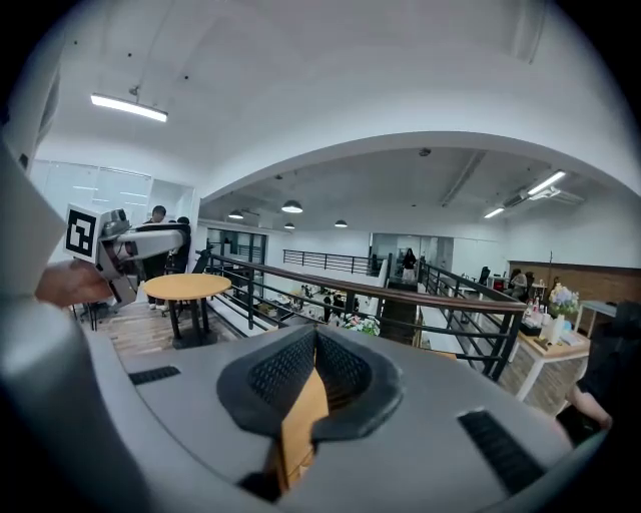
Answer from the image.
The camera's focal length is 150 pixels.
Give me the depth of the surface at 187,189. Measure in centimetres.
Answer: 263.0
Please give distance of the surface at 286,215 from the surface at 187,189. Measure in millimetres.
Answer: 5080
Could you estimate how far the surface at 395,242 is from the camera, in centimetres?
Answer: 621.7
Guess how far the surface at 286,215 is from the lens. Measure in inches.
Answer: 295.3
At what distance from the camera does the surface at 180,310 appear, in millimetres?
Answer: 1902
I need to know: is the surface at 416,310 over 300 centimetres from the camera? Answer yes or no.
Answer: Yes
